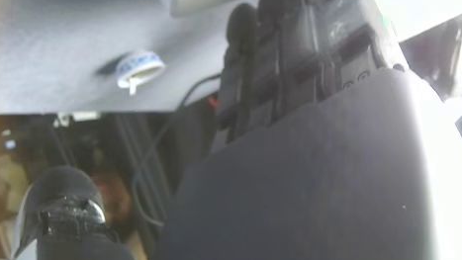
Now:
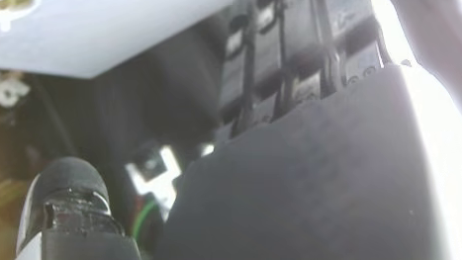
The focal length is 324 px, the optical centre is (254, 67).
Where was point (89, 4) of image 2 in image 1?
[196, 59]
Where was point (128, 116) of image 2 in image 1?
[202, 147]
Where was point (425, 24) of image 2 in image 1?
out of view
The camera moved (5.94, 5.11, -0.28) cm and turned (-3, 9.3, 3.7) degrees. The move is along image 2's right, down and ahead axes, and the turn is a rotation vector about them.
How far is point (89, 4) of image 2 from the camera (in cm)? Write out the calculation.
Same point in image 1: (196, 59)
Lens distortion: small
Without the rotation = (196, 59) rotated by (3, -9.3, -3.7) degrees = (138, 47)
Disparity in x = 138 − 89 = 49 px
Pixels from centre = 138 − 254 = -116 px
Depth = (focal length × move right − pixels from centre × move ahead) / disparity = (324 × 5.94 − (-116) × (-0.28)) / 49 = (1924.56 − 32.48) / 49 = 1892.08 / 49 = 38.6 cm
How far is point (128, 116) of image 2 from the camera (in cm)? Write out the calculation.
Same point in image 1: (202, 147)
Lens distortion: small
Without the rotation = (202, 147) rotated by (3, -9.3, -3.7) degrees = (152, 137)
Disparity in x = 152 − 128 = 24 px
Pixels from centre = 152 − 254 = -102 px
Depth = (focal length × move right − pixels from centre × move ahead) / disparity = (324 × 5.94 − (-102) × (-0.28)) / 24 = (1924.56 − 28.56) / 24 = 1896 / 24 = 79.0 cm
